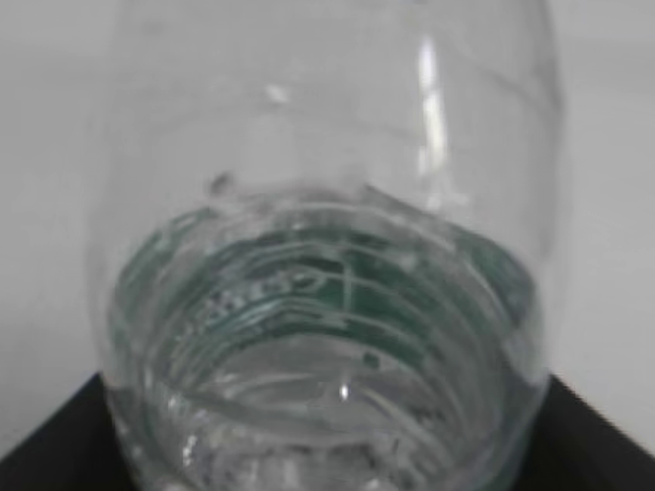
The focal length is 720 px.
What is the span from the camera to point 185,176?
11.14 inches

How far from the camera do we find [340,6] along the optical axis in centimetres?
39.5

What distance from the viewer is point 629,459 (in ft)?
0.290

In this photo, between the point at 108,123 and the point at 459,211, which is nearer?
the point at 459,211

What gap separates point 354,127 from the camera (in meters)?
0.306

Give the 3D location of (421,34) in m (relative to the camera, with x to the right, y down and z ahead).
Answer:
(0.049, -0.110, 0.373)

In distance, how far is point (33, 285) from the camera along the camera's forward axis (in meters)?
0.237

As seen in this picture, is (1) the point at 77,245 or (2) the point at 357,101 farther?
(2) the point at 357,101

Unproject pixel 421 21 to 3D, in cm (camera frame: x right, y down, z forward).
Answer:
(5.0, -12.1, 38.5)

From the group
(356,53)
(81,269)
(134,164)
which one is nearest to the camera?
(81,269)

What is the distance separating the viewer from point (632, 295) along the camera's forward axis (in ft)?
0.757

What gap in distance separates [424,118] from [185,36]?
0.474 feet

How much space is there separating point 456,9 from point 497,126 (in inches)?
4.66

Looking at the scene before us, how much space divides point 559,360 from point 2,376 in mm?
158

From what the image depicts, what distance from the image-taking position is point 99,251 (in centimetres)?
25.1

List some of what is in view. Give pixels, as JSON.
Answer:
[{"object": "bottle", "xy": [326, 233]}]

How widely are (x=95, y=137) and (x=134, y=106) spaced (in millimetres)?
28

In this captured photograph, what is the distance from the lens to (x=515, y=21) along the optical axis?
39.3 cm
